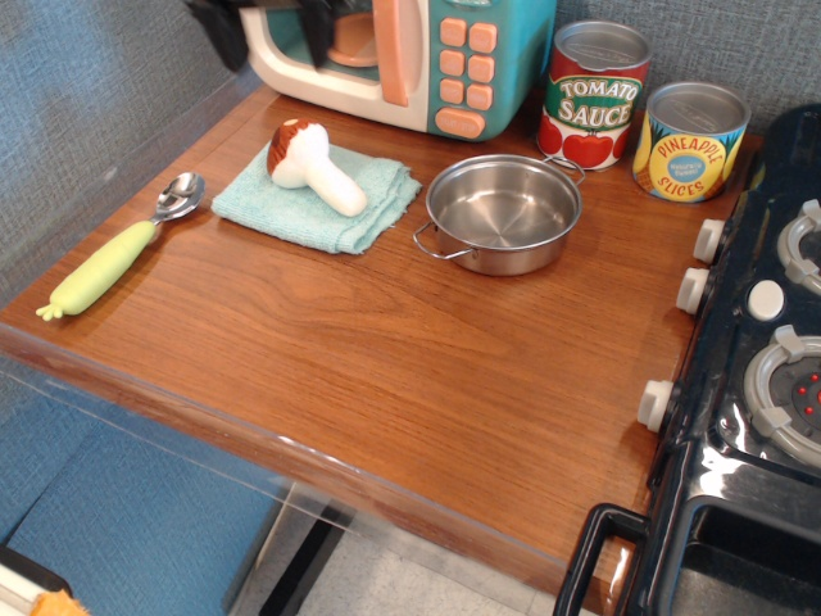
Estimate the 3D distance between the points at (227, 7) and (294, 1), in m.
0.04
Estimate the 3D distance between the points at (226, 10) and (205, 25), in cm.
1.5
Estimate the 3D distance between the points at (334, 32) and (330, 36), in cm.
0.4
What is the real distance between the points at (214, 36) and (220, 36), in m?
0.003
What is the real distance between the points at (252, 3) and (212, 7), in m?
0.02
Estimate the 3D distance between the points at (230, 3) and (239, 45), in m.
0.03
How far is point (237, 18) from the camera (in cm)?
49.7
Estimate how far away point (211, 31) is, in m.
0.48
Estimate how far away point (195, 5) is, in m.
0.47
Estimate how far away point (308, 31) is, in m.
0.47
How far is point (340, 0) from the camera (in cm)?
45.9
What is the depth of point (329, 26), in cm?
48.8
